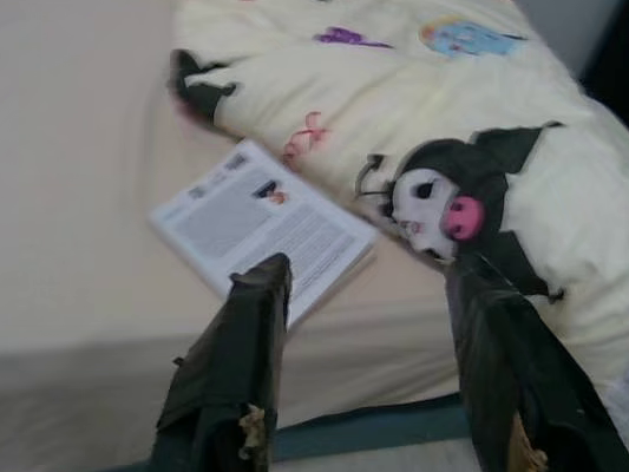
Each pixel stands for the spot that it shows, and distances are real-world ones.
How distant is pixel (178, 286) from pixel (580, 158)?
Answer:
0.382 m
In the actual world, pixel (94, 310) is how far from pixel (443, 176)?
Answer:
0.345 m
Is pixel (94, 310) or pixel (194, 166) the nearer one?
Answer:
pixel (94, 310)
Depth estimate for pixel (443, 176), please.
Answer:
0.455 m
